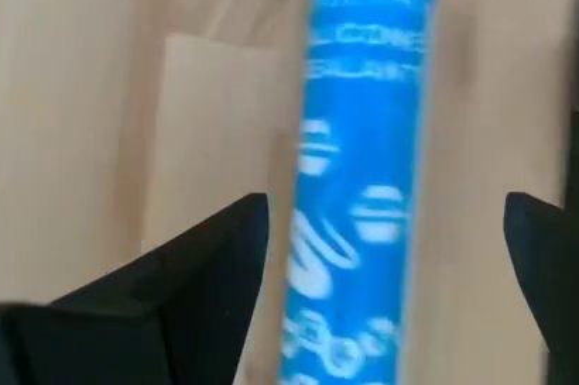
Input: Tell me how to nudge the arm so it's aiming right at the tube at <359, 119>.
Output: 6mm left; 8mm up.
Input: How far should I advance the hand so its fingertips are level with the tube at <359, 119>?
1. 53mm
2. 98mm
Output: 1
